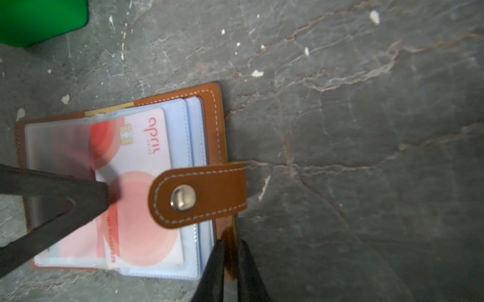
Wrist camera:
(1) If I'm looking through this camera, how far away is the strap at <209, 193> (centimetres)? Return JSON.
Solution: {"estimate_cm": 7.2}
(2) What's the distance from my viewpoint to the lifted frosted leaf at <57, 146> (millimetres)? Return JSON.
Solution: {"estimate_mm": 118}
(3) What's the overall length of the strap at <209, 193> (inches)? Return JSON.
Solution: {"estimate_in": 1.8}
